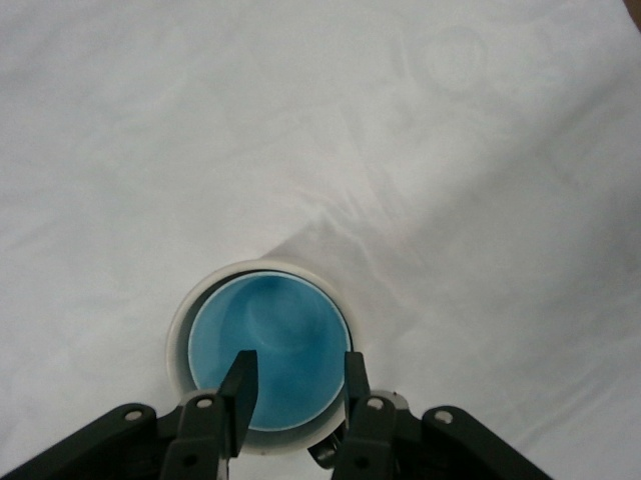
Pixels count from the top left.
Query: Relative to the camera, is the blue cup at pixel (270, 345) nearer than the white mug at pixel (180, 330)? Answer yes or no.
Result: no
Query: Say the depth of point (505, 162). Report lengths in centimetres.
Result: The camera sees point (505, 162) at a depth of 25.8 centimetres.
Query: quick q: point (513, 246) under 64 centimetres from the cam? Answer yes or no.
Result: yes
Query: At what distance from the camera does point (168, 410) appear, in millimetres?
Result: Point (168, 410) is at a depth of 264 millimetres.
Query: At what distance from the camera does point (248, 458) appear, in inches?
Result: The z-distance from the camera to point (248, 458) is 10.4 inches.
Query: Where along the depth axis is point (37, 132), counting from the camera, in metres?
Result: Measured from the camera, point (37, 132) is 0.248 metres away.
